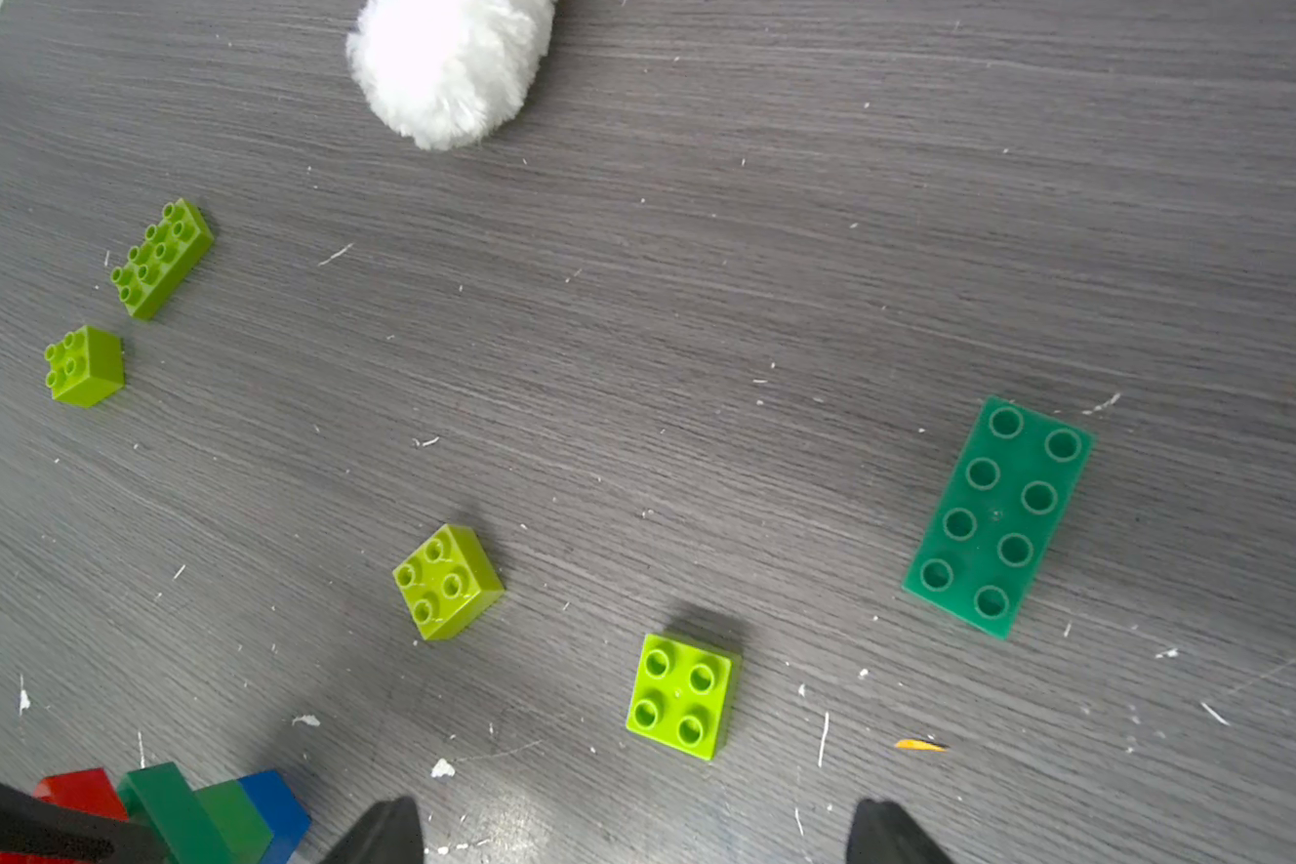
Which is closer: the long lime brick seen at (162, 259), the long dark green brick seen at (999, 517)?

The long dark green brick is closest.

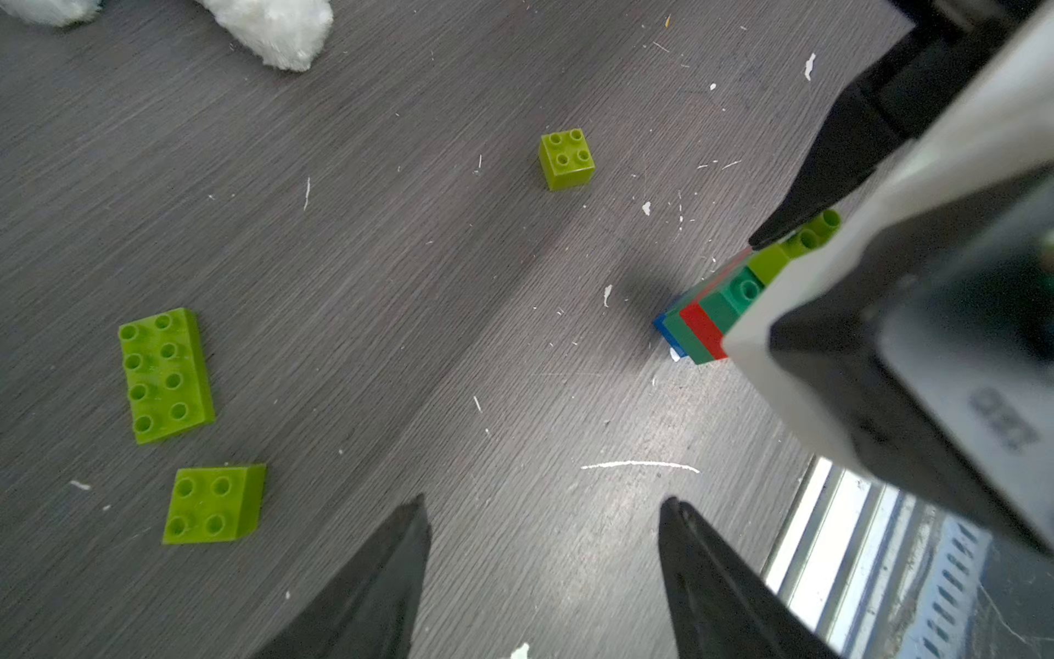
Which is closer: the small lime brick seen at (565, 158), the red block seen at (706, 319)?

The red block is closest.

